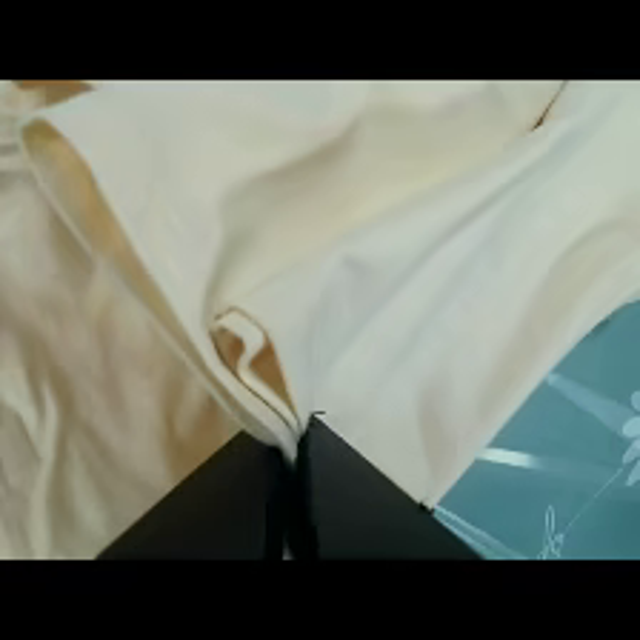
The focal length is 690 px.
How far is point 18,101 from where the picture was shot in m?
0.19

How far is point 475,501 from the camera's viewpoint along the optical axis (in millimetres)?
366

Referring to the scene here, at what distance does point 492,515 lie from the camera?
14.80 inches

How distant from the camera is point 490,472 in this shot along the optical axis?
36.8 centimetres
